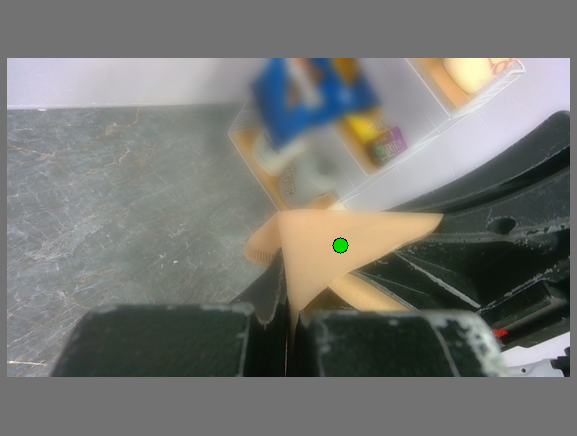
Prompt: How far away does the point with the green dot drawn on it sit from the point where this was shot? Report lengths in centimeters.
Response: approx. 11.5 cm

